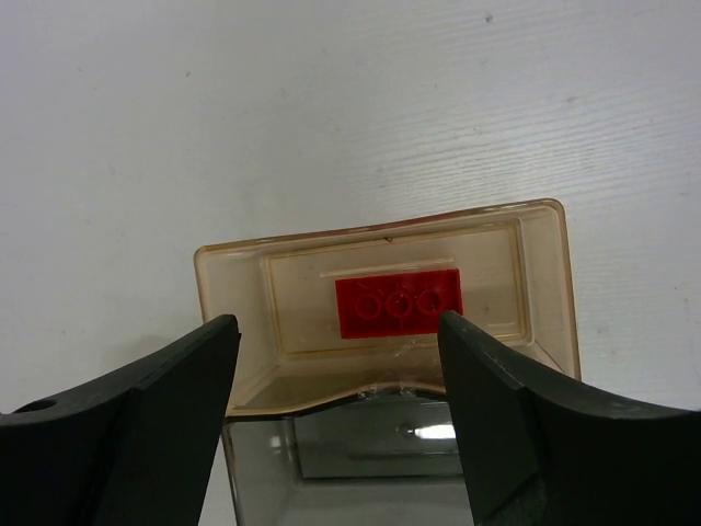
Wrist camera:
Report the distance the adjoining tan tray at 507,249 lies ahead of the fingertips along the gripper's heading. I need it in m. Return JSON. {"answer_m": 0.075}
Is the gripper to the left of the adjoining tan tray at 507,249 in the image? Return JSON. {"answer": true}
